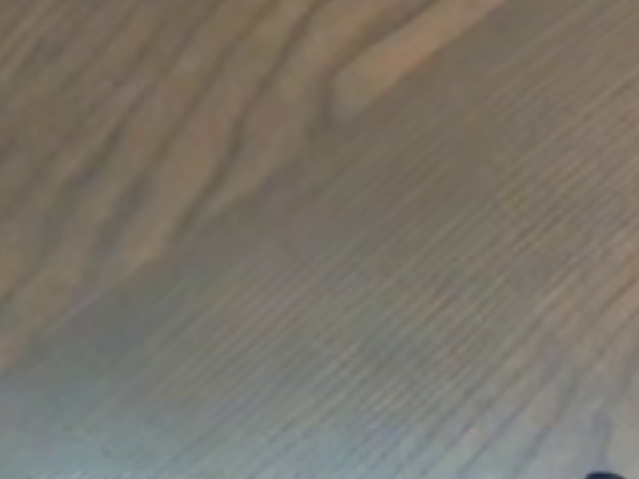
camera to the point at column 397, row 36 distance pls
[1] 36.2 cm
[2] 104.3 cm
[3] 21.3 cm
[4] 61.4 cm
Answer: 1
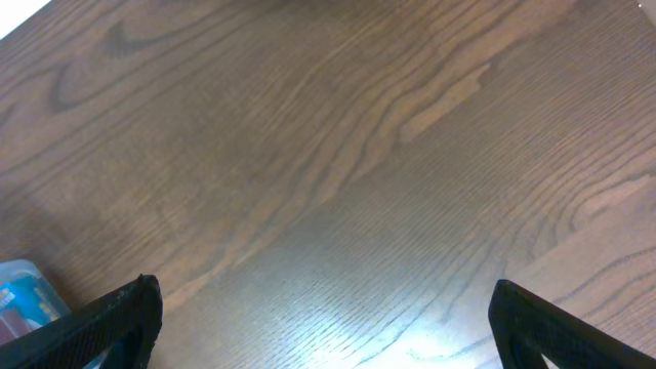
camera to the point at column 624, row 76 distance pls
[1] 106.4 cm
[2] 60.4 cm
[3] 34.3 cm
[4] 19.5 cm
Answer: 3
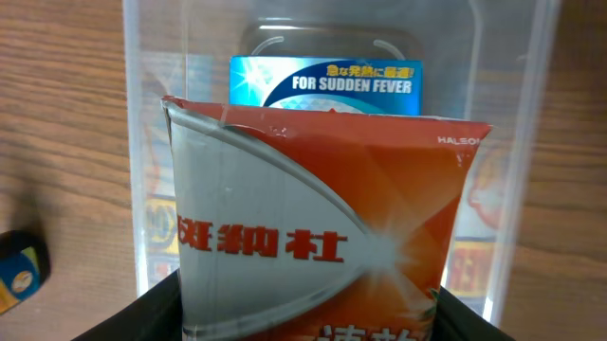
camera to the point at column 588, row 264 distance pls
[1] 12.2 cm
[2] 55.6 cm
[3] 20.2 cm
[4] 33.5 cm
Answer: 3
